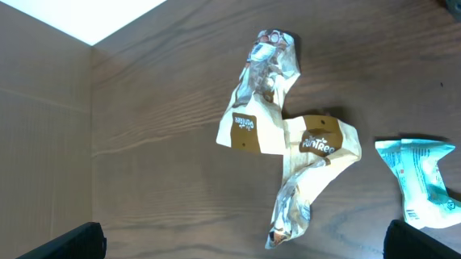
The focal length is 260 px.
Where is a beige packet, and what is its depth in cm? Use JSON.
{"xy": [250, 132], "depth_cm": 44.1}
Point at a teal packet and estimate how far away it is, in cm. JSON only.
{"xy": [412, 156], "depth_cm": 32.4}
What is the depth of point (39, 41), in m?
0.664
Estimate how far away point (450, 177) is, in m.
0.335
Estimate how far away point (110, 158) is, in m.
0.677
